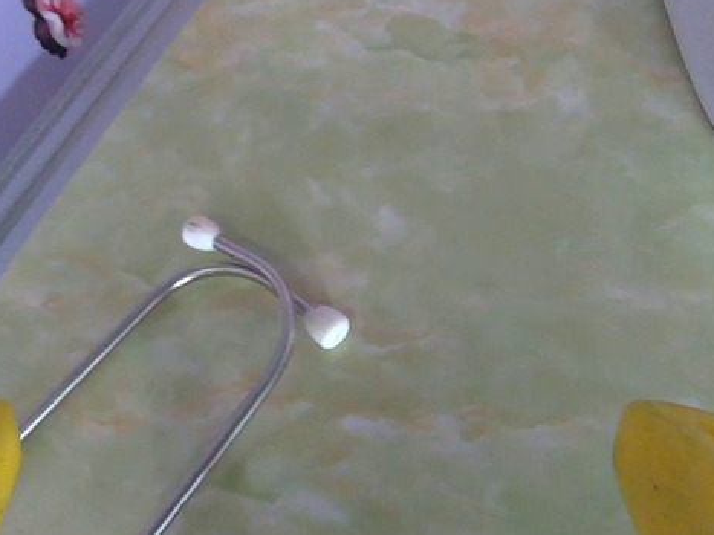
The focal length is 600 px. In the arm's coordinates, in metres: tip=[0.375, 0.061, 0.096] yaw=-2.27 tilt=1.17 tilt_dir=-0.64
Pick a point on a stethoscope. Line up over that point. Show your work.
Stethoscope: pixel (327, 324)
Going straight down, the gripper lands at: (357, 503)
Offset right in the picture ≈ -0.006 m
Offset up in the picture ≈ 0.048 m
Picture right, in the arm's axes = (cos(yaw), sin(yaw)) = (cos(-2.27), sin(-2.27)) = (-0.644, -0.765)
Picture up, in the arm's axes = (-sin(yaw), cos(yaw)) = (0.765, -0.644)
Move = offset right · picture right + offset up · picture up = -0.006 · (-0.644, -0.765) + 0.048 · (0.765, -0.644) = (0.041, -0.026) m
New position = tip + move = (0.375, 0.061) + (0.041, -0.026) = (0.416, 0.035) m
Distance to move = √(0.041² + (-0.026)²) = 0.049 m
Lined up before moving (within 0.02 m)? 0.049 ≥ 0.02, so no
